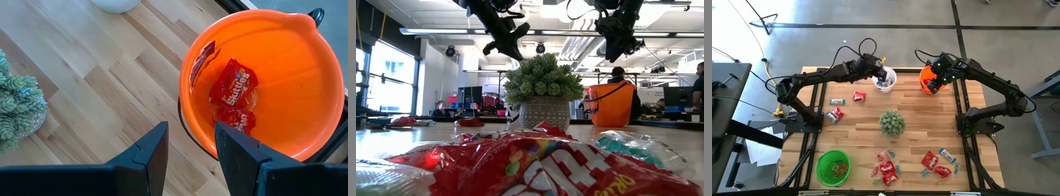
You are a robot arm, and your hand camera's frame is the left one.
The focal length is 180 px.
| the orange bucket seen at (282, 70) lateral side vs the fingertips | right |
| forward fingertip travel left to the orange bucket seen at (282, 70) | 5.6 inches |
